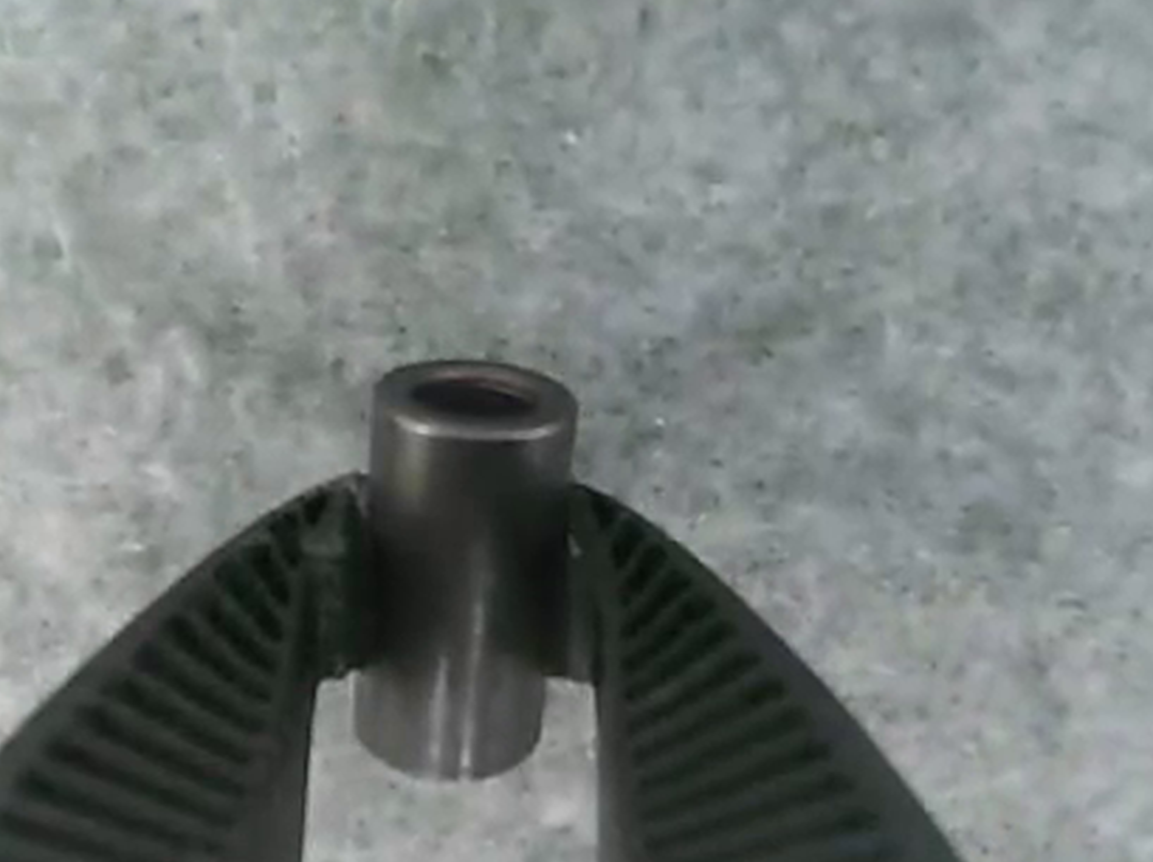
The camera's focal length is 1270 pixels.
width (the sleeve) ... 1.7 centimetres
the sleeve estimated length ... 3.9 centimetres
the sleeve camera range ... 11.1 centimetres
